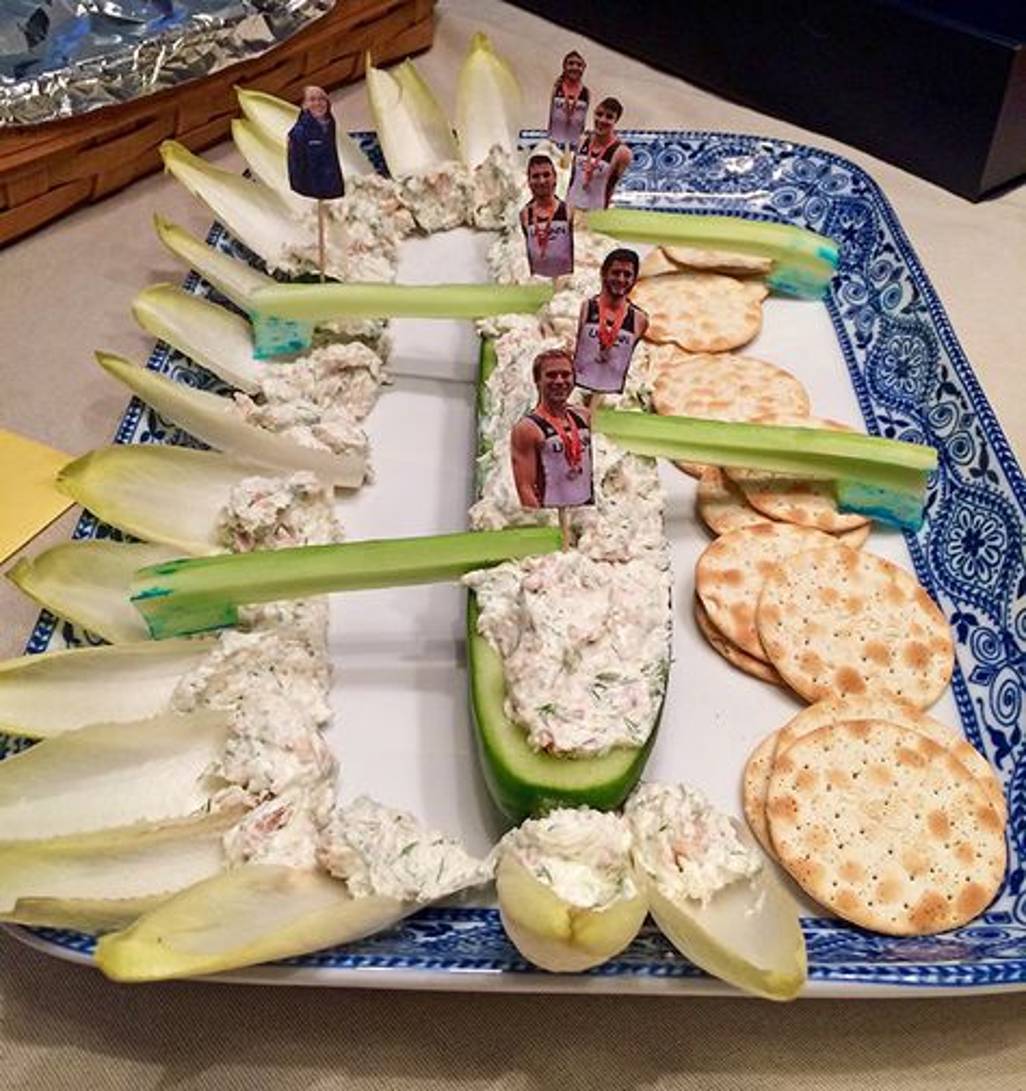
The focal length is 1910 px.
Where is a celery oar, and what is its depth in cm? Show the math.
Position in the image: (317, 574)
Opposite edges: (135, 600), (559, 535)
Size in pixels = √((559 - 135)² + (600 - 535)²) = 429 px
Physical size ≈ 13.5 cm
Distance from the camera = focal length × physical size / size in pixels = 1910 × 13.5 / 429 = 60.1 cm
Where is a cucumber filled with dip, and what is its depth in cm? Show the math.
Position in the image: (604, 695)
Opposite edges: (488, 340), (570, 804)
Size in pixels = √((570 - 488)² + (804 - 340)²) = 471 px
Physical size ≈ 14.0 cm
Distance from the camera = focal length × physical size / size in pixels = 1910 × 14.0 / 471 = 56.8 cm
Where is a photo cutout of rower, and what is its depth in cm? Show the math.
Position in the image: (553, 440)
Opposite edges: (553, 349), (553, 507)
Size in pixels = 507 - 349 = 158 px
Physical size ≈ 4.9 cm
Distance from the camera = focal length × physical size / size in pixels = 1910 × 4.9 / 158 = 59.2 cm
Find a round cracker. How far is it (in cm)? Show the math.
Position in the image: (886, 827)
Opposite edges: (775, 760), (992, 897)
Size in pixels = √((992 - 775)² + (897 - 760)²) = 257 px
Physical size ≈ 7.7 cm
Distance from the camera = focal length × physical size / size in pixels = 1910 × 7.7 / 257 = 57.2 cm
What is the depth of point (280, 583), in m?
0.600
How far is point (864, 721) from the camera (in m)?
0.598
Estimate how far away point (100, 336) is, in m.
0.830
